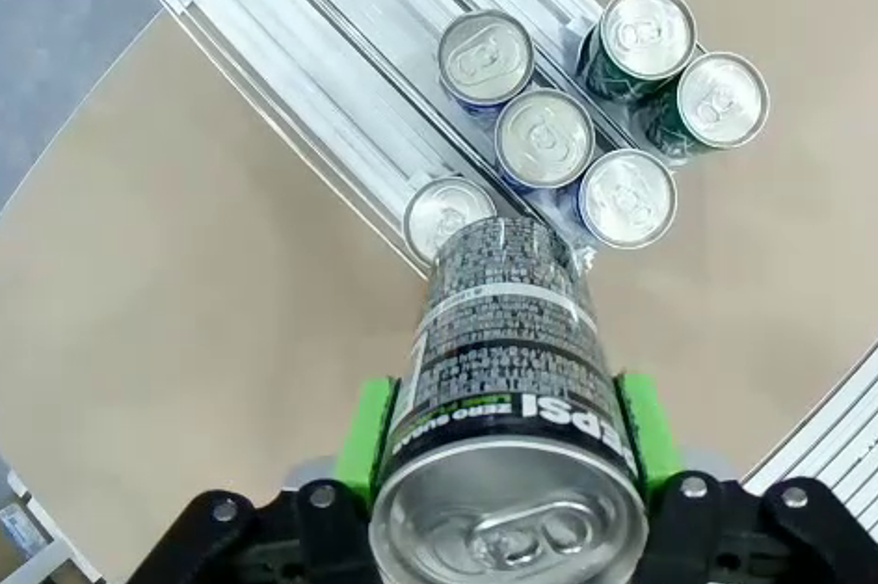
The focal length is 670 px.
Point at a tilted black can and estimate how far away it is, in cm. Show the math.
Position in the image: (503, 328)
Endpoints: (393, 416), (624, 416)
Size in the image = 624 − 393 = 231 px
True size ≈ 4.3 cm
Distance from the camera = focal length × true size ÷ size in the image = 670 × 4.3 ÷ 231 = 12.5 cm
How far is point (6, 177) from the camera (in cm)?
135.8
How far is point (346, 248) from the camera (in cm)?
48.3
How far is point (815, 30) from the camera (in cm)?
48.4
